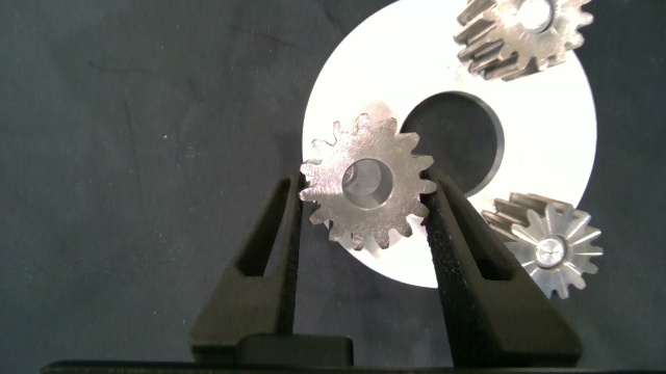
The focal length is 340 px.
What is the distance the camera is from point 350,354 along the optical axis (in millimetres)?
62

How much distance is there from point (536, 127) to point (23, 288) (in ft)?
0.876

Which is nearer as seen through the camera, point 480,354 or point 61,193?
point 480,354

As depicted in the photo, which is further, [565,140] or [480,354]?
[565,140]

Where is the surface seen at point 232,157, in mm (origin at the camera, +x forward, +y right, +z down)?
(164, -49, -14)

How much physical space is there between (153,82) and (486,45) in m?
0.147

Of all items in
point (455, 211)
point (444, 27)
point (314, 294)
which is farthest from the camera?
point (314, 294)

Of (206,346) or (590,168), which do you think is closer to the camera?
(206,346)

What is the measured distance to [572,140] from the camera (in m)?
0.163

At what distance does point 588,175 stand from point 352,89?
124mm

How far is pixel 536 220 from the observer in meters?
0.138

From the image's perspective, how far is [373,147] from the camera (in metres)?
0.104

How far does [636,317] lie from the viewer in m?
0.184

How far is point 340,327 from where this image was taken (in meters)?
0.180

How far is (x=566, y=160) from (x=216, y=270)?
0.183 meters

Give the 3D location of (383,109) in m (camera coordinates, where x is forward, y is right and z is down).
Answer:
(0.157, 0.023, -0.036)

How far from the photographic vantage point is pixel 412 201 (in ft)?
0.341

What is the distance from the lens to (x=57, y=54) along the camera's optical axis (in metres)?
0.155

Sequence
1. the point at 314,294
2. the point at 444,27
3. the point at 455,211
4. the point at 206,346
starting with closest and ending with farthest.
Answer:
the point at 206,346
the point at 455,211
the point at 444,27
the point at 314,294

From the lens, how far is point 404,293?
17.8 cm

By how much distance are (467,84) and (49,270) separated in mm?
225

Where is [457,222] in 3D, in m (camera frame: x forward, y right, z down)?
(0.097, 0.036, 0.010)

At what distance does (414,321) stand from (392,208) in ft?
0.342
